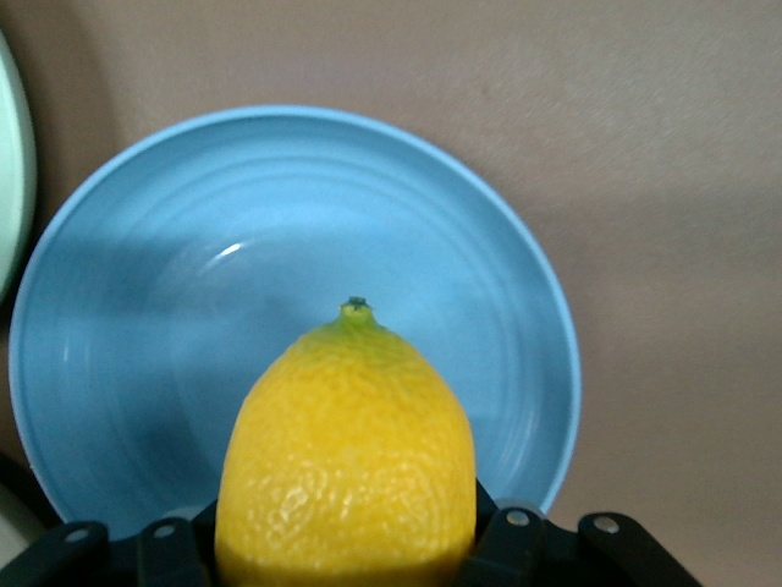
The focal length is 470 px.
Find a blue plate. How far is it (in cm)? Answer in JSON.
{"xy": [159, 318], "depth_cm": 17.3}
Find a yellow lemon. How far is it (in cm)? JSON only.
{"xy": [347, 446], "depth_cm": 9.5}
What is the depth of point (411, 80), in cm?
16.6
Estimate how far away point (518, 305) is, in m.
0.163
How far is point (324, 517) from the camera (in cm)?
9.0
